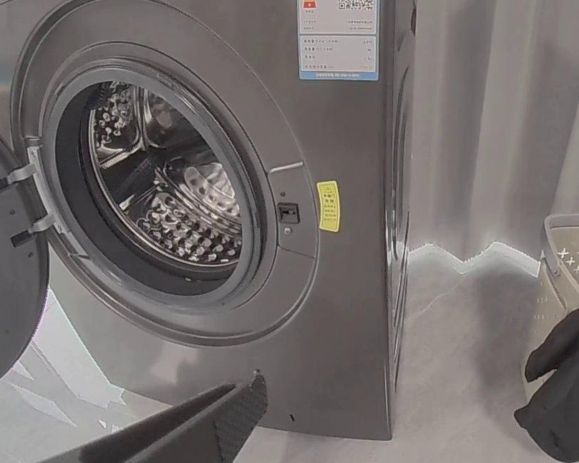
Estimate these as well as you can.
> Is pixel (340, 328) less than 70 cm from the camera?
yep
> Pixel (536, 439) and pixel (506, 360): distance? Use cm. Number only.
27.6
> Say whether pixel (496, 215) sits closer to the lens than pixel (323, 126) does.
nope
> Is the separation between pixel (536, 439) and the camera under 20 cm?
nope
